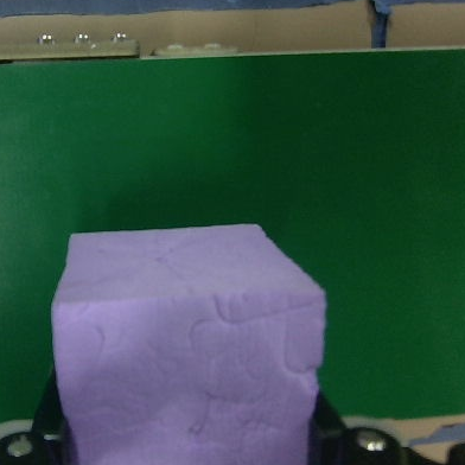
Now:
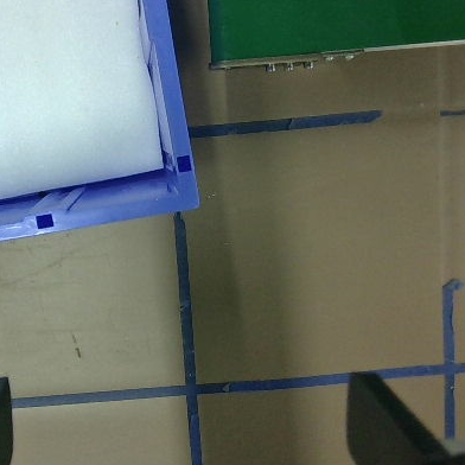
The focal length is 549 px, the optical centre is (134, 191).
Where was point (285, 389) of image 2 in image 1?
out of view
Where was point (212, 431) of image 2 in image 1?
out of view
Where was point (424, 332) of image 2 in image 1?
out of view
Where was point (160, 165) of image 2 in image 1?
out of view
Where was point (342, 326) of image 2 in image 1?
out of view
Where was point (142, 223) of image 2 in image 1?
out of view
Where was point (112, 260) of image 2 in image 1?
out of view
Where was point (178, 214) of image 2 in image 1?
out of view
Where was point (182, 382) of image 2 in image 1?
out of view
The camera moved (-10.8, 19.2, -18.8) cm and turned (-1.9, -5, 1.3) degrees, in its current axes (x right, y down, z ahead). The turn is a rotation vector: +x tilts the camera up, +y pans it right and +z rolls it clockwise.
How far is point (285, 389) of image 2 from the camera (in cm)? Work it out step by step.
In image 1: out of view, so can't triangulate
Estimated depth ≈ 50.9 cm
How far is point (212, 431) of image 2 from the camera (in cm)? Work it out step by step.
In image 1: out of view, so can't triangulate
Estimated depth ≈ 51.5 cm
